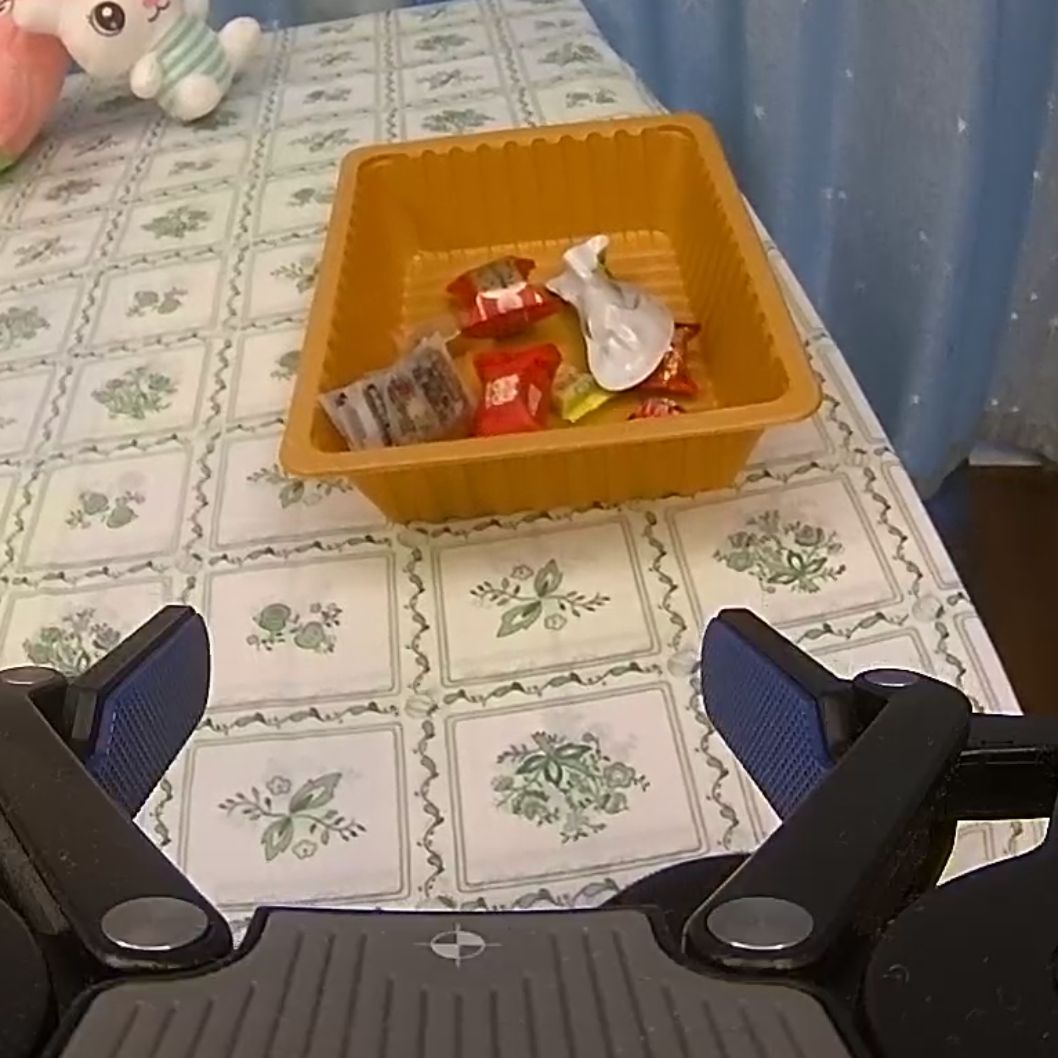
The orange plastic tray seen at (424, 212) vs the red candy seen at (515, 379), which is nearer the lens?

the red candy

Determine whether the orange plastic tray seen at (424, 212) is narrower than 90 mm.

no

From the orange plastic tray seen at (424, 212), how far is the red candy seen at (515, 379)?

17.3 cm

